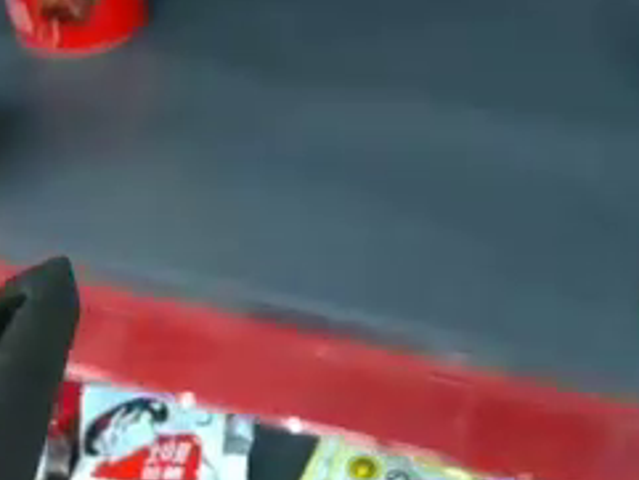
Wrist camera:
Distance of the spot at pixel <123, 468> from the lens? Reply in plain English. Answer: The spot at pixel <123, 468> lies at roughly 27.3 inches from the camera.
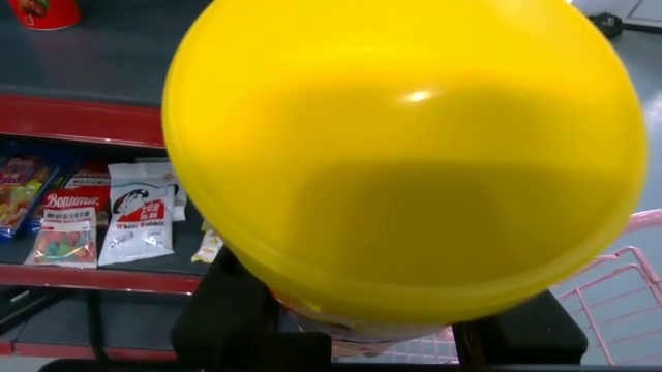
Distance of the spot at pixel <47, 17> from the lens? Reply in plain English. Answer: The spot at pixel <47, 17> lies at roughly 15.9 inches from the camera.
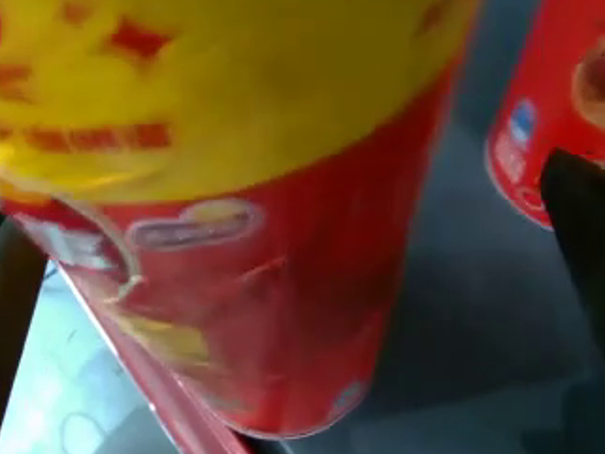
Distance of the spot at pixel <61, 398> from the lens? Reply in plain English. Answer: The spot at pixel <61, 398> lies at roughly 43.7 inches from the camera.
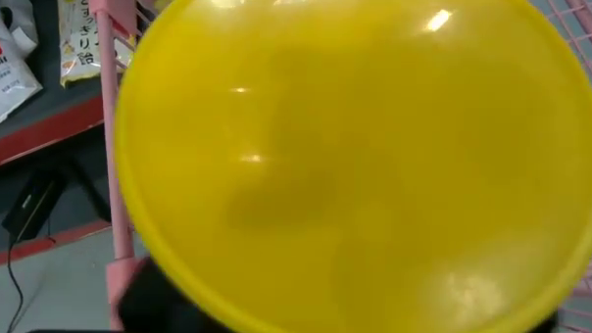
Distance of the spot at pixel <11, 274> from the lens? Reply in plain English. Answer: The spot at pixel <11, 274> lies at roughly 38.8 inches from the camera.
